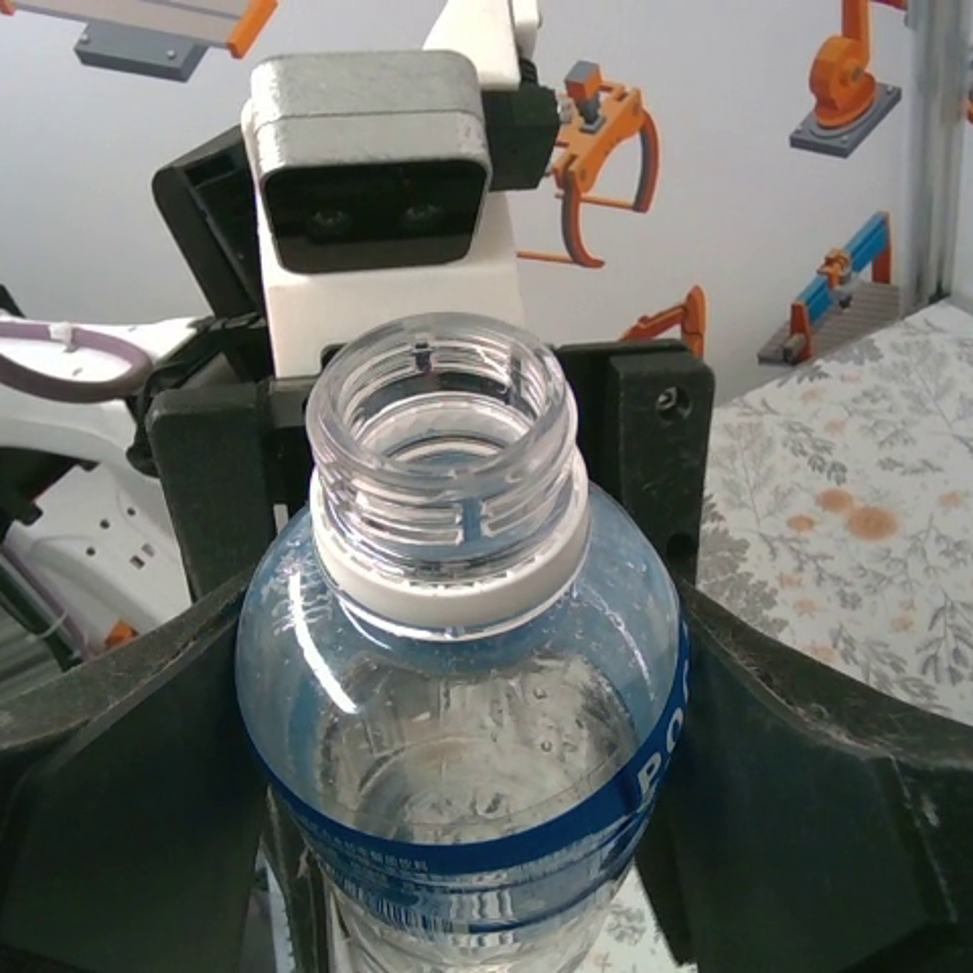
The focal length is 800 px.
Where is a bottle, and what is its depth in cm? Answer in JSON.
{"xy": [465, 643], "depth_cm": 8.9}
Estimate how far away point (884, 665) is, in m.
0.569
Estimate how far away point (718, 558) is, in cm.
69.4
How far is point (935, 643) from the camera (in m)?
0.570
